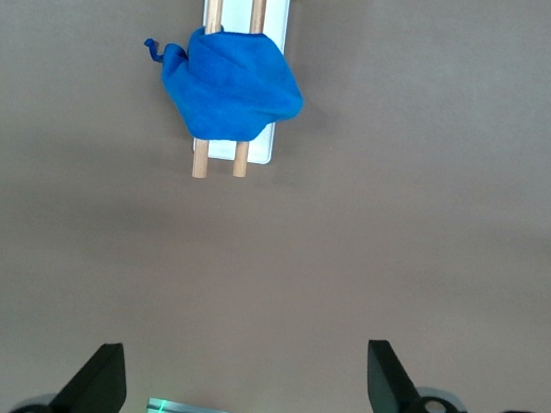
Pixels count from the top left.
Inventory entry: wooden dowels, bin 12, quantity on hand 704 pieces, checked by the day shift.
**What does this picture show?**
A blue cloth is draped over two wooden rods above a white object on a plain greyish-brown surface, with dark gripper fingers at the bottom edge.

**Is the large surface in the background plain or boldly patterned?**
Plain, with soft shading

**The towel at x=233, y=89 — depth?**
409 millimeters

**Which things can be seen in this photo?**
Blue cloth, two wooden rods, white tray-like object, gripper fingers

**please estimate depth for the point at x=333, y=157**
559 millimeters

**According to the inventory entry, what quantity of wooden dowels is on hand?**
704 pieces

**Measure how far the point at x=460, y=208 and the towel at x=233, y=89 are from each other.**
364 millimeters

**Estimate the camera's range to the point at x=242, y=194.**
574 millimeters

